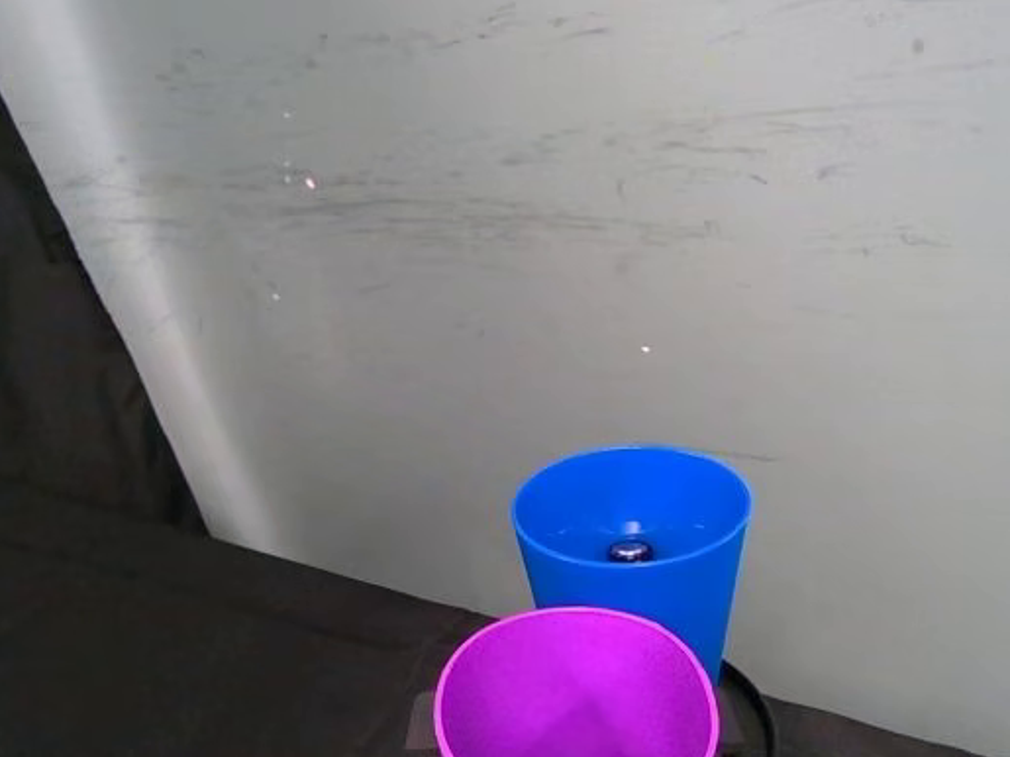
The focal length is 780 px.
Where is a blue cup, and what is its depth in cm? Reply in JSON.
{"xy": [636, 530], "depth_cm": 23.8}
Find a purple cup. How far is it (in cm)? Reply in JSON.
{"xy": [575, 712], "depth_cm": 14.9}
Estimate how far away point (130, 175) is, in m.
0.821
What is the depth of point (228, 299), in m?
0.849
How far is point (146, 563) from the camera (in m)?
0.526
